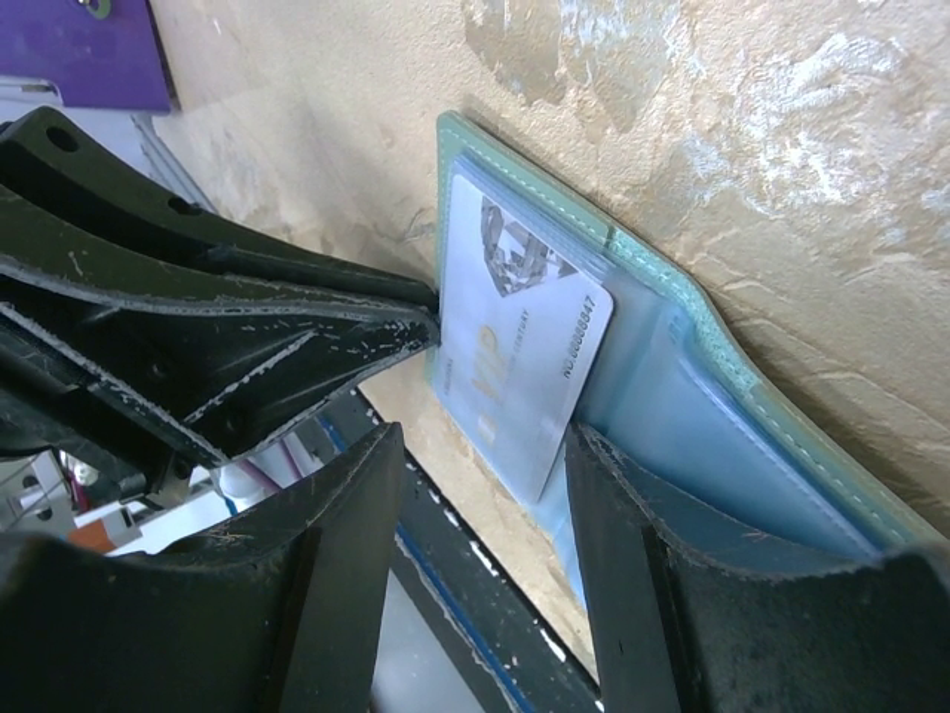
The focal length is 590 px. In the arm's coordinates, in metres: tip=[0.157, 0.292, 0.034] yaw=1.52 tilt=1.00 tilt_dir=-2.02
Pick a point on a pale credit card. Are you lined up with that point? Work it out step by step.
Pale credit card: at (526, 318)
Going straight down, the gripper lands at: (529, 415)
Error right in the image ~ -0.001 m
Error up in the image ~ 0.030 m
Image right, in the arm's axes = (cos(yaw), sin(yaw)) = (cos(1.52), sin(1.52)) = (0.051, 0.999)
Image up, in the arm's axes = (-sin(yaw), cos(yaw)) = (-0.999, 0.051)
Move = error right * image right + error up * image up = -0.001 * (0.051, 0.999) + 0.030 * (-0.999, 0.051) = (-0.030, 0.001) m
Goal = tip + move = (0.157, 0.292) + (-0.030, 0.001) = (0.127, 0.293) m
Length of the move = sqrt((-0.030)**2 + 0.001**2) = 0.030 m
Lined up (within 0.02 m)? 0.030 >= 0.02, so no
